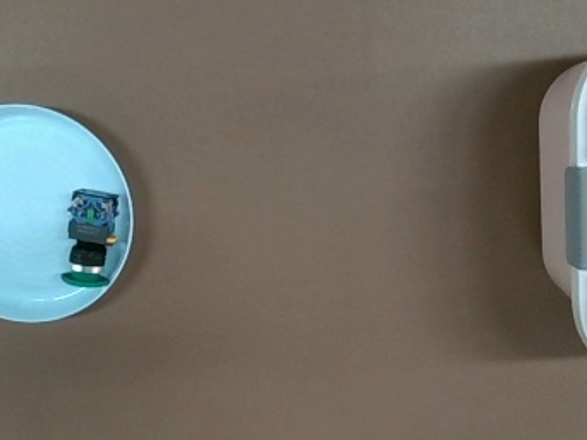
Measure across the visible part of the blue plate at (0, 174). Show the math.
Physical size ≈ 18.3 cm
Edge pixels: (23, 105), (23, 320)
Size in the image = 320 - 105 = 215 px
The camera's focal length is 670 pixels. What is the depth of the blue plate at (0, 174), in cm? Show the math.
Depth = focal length × physical size / size in the image = 670 × 18.3 / 215 = 57.0 cm
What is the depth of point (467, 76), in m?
0.542
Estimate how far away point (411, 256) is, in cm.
57.2
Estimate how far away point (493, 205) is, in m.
0.562
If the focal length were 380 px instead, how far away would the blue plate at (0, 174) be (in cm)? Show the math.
Depth = focal length × physical size / size in the image = 380 × 18.3 / 215 = 32.3 cm
